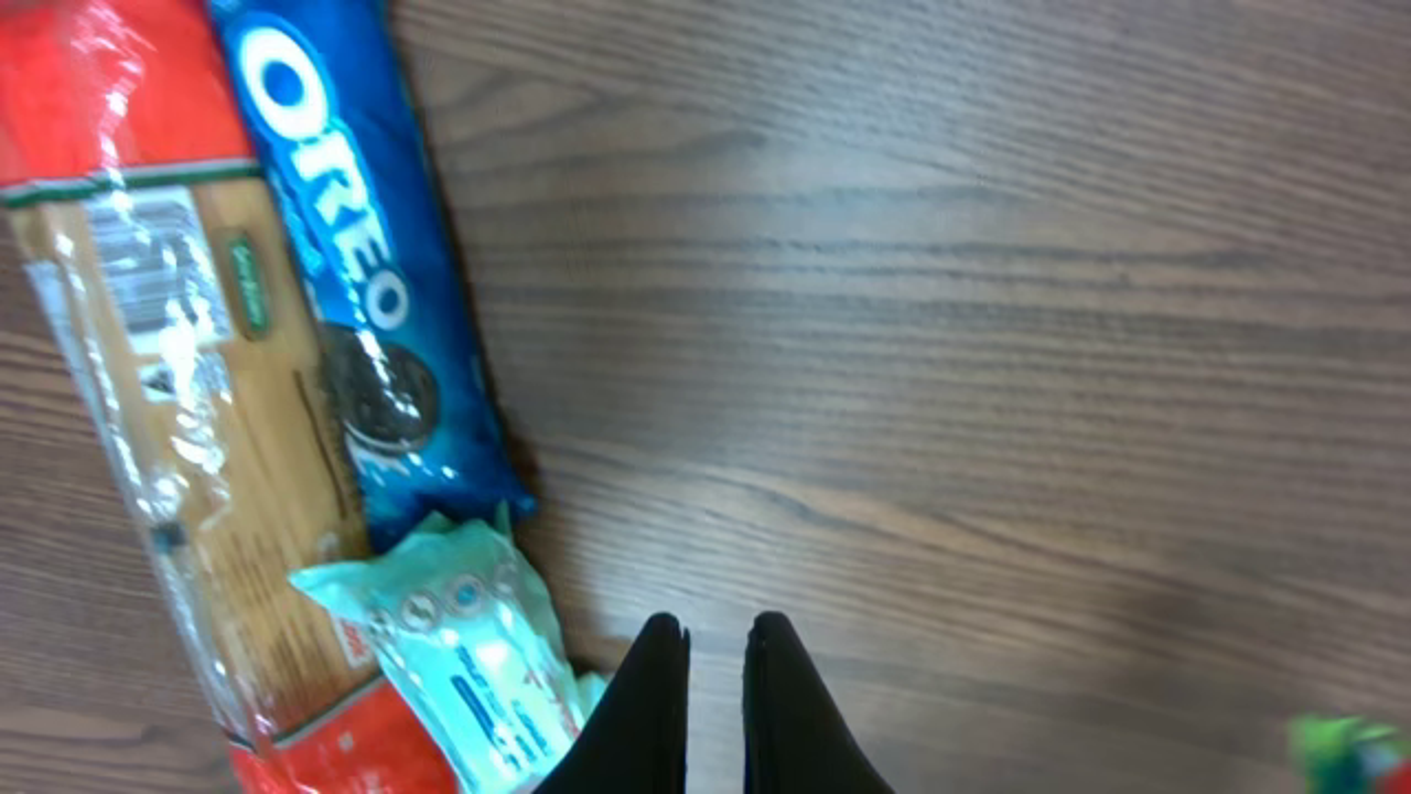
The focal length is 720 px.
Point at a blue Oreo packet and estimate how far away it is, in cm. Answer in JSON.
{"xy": [316, 73], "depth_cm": 19.5}
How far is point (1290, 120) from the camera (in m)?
0.24
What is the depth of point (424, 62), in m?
0.23
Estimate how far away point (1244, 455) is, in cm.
27.7
